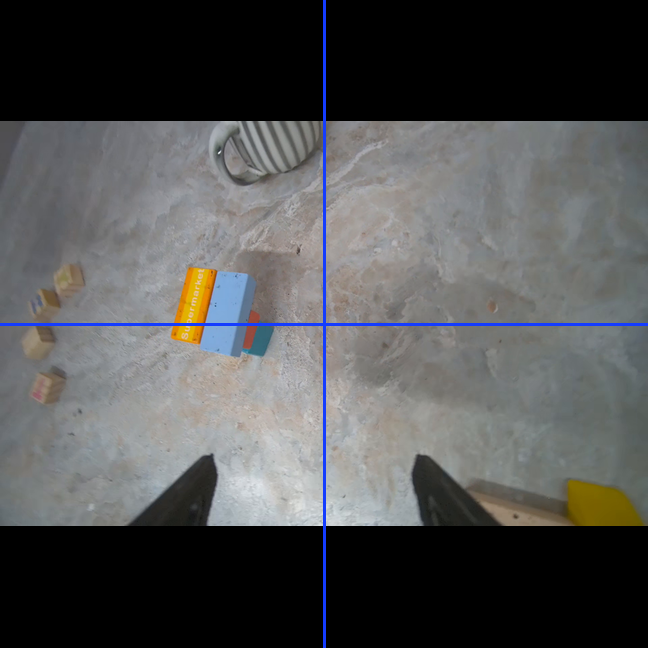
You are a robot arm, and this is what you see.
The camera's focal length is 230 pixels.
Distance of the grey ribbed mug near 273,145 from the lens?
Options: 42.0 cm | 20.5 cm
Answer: 20.5 cm
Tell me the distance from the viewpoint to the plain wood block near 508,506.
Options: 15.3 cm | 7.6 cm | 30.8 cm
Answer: 15.3 cm
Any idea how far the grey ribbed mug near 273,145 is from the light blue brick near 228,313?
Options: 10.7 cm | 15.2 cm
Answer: 15.2 cm
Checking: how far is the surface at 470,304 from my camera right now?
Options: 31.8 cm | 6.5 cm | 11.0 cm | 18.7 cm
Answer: 18.7 cm
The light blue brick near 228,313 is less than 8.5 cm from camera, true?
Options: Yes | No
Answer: No
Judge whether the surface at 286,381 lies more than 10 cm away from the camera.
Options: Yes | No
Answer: Yes
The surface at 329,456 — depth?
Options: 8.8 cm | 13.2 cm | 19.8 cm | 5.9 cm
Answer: 19.8 cm
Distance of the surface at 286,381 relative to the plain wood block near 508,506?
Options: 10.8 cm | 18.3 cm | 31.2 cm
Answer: 18.3 cm
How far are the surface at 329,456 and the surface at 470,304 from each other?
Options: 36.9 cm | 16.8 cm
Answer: 16.8 cm
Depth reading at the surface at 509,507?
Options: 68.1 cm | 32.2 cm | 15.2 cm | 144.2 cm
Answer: 15.2 cm
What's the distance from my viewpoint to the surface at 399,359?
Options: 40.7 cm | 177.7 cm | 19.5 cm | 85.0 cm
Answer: 19.5 cm
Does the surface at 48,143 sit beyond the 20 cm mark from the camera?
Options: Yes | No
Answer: Yes
